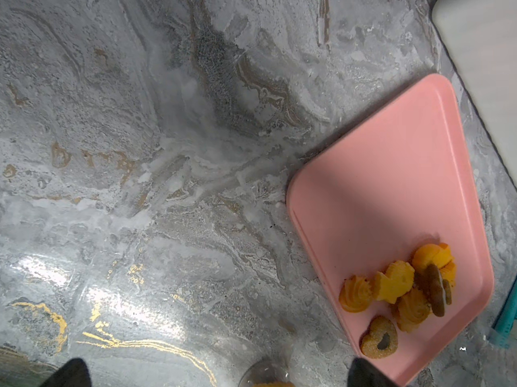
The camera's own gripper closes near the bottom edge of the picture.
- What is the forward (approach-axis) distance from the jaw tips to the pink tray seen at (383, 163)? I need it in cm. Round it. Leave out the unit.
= 22
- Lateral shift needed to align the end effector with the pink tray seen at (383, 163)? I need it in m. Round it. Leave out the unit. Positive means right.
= 0.17
